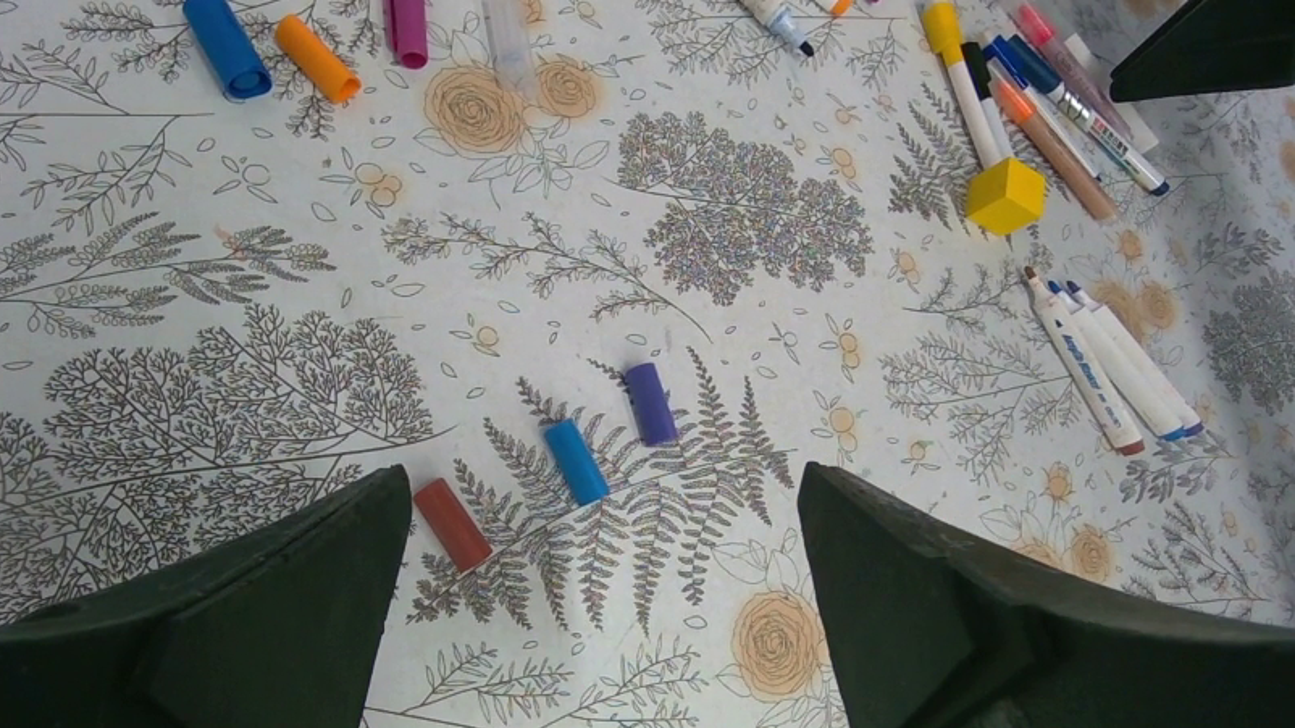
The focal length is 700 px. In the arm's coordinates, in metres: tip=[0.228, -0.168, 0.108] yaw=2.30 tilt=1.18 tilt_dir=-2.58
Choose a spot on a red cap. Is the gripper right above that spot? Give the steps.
Red cap: at (436, 501)
Going straight down, the gripper lands at: (498, 522)
Offset right in the image ≈ -0.022 m
Offset up in the image ≈ 0.005 m
Image right, in the arm's axes = (cos(yaw), sin(yaw)) = (cos(2.30), sin(2.30)) = (-0.666, 0.746)
Image up, in the arm's axes = (-sin(yaw), cos(yaw)) = (-0.746, -0.666)
Move = offset right · image right + offset up · image up = -0.022 · (-0.666, 0.746) + 0.005 · (-0.746, -0.666) = (0.011, -0.020) m
Target = tip + move = (0.228, -0.168) + (0.011, -0.020) = (0.239, -0.188) m
Distance to move = √(0.011² + (-0.020)²) = 0.023 m
Lined up (within 0.02 m)? 0.023 ≥ 0.02, so no
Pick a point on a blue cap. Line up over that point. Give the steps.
Blue cap: at (569, 451)
Going straight down, the gripper lands at: (498, 522)
Offset right in the image ≈ 0.022 m
Offset up in the image ≈ 0.025 m
Image right, in the arm's axes = (cos(yaw), sin(yaw)) = (cos(2.30), sin(2.30)) = (-0.666, 0.746)
Image up, in the arm's axes = (-sin(yaw), cos(yaw)) = (-0.746, -0.666)
Move = offset right · image right + offset up · image up = 0.022 · (-0.666, 0.746) + 0.025 · (-0.746, -0.666) = (-0.033, 0.000) m
Target = tip + move = (0.228, -0.168) + (-0.033, 0.000) = (0.195, -0.168) m
Distance to move = √((-0.033)² + 0.000²) = 0.033 m
Lined up before the move (within 0.02 m)? 0.033 ≥ 0.02, so no
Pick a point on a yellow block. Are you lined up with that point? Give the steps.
Yellow block: at (1006, 192)
Going straight down, the gripper lands at: (498, 522)
Offset right in the image ≈ 0.239 m
Offset up in the image ≈ 0.166 m
Image right, in the arm's axes = (cos(yaw), sin(yaw)) = (cos(2.30), sin(2.30)) = (-0.666, 0.746)
Image up, in the arm's axes = (-sin(yaw), cos(yaw)) = (-0.746, -0.666)
Move = offset right · image right + offset up · image up = 0.239 · (-0.666, 0.746) + 0.166 · (-0.746, -0.666) = (-0.283, 0.068) m
Target = tip + move = (0.228, -0.168) + (-0.283, 0.068) = (-0.055, -0.100) m
Distance to move = √((-0.283)² + 0.068²) = 0.291 m
Lined up (within 0.02 m)? 0.291 ≥ 0.02, so no
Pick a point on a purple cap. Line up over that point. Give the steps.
Purple cap: at (407, 41)
Going straight down, the gripper lands at: (498, 522)
Offset right in the image ≈ -0.046 m
Offset up in the image ≈ 0.174 m
Image right, in the arm's axes = (cos(yaw), sin(yaw)) = (cos(2.30), sin(2.30)) = (-0.666, 0.746)
Image up, in the arm's axes = (-sin(yaw), cos(yaw)) = (-0.746, -0.666)
Move = offset right · image right + offset up · image up = -0.046 · (-0.666, 0.746) + 0.174 · (-0.746, -0.666) = (-0.099, -0.150) m
Target = tip + move = (0.228, -0.168) + (-0.099, -0.150) = (0.129, -0.318) m
Distance to move = √((-0.099)² + (-0.150)²) = 0.180 m
Lined up before the move (within 0.02 m)? 0.180 ≥ 0.02, so no
